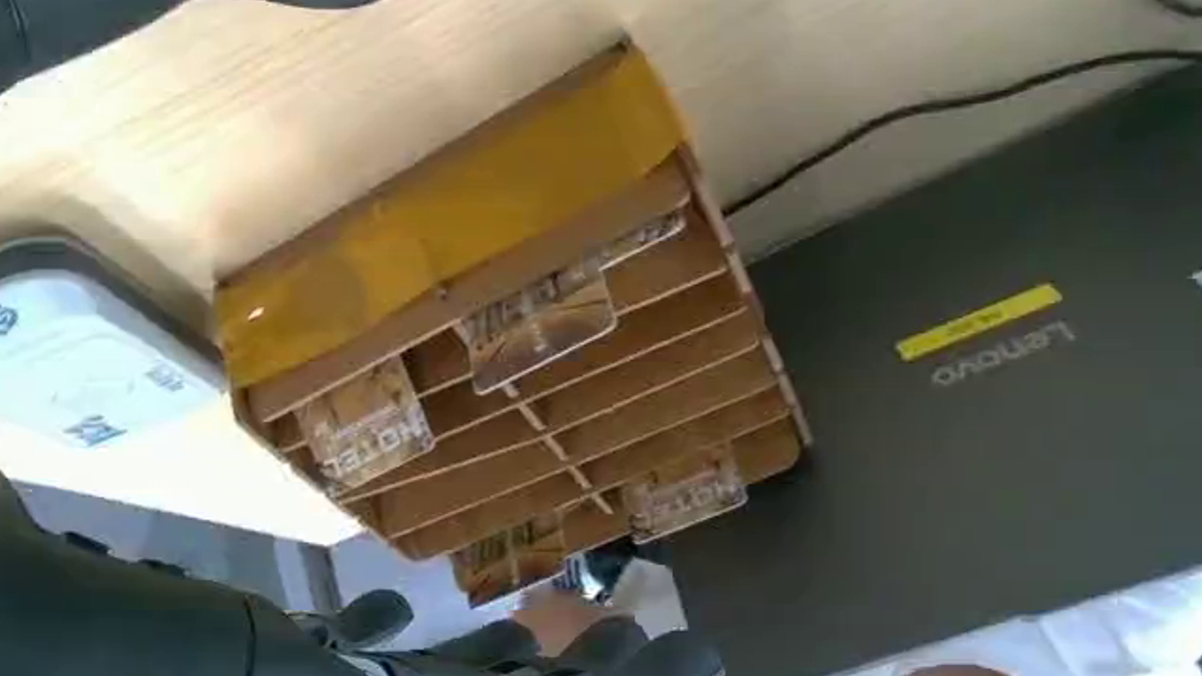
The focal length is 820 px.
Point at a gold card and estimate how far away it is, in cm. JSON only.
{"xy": [362, 420], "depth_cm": 34.0}
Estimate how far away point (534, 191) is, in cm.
30.5
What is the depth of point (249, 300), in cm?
35.0
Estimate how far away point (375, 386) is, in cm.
33.8
